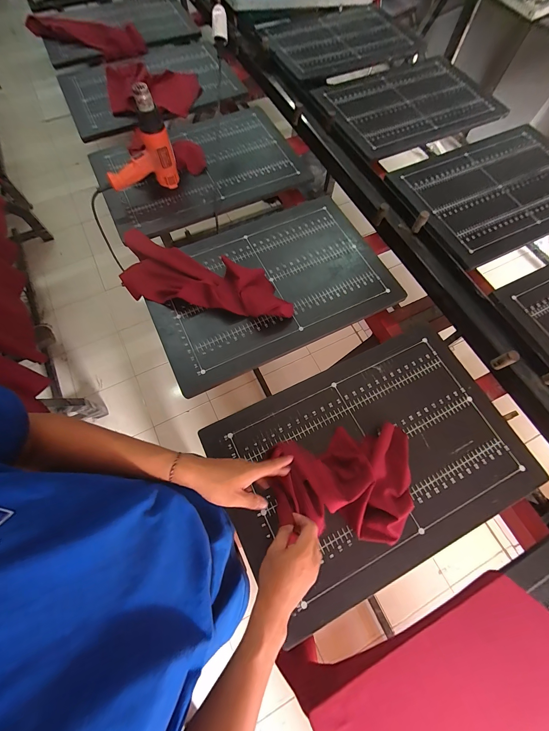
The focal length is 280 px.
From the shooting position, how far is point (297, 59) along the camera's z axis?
1.129 metres

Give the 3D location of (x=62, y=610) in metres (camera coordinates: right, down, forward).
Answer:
(-0.161, 0.187, 0.207)

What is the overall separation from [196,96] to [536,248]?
220.6cm

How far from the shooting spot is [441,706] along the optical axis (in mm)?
452

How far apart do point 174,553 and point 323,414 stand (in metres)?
0.367

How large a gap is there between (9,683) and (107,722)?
0.239 ft

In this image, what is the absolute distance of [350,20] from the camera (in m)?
1.231

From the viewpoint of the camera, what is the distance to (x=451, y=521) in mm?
529

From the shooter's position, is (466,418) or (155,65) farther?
(155,65)

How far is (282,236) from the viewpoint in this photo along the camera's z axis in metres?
0.782

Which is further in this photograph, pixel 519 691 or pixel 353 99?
pixel 353 99

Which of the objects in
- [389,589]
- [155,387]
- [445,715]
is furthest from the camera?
[155,387]

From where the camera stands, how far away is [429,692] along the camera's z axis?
0.455 metres

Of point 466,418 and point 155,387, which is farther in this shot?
point 155,387

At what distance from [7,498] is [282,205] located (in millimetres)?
974

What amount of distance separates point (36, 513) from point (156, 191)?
3.028 feet

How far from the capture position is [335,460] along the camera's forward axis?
53.4cm

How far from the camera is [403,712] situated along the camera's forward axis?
0.443 meters

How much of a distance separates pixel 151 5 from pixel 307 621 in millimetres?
2367

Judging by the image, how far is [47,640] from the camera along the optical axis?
7.46 inches

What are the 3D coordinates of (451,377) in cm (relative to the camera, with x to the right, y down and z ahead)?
(40.0, 3.0, 63.5)

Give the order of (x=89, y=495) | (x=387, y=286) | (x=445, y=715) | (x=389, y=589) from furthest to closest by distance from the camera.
(x=389, y=589), (x=387, y=286), (x=445, y=715), (x=89, y=495)

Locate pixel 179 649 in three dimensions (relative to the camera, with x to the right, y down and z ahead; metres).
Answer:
(-0.092, 0.276, 0.265)
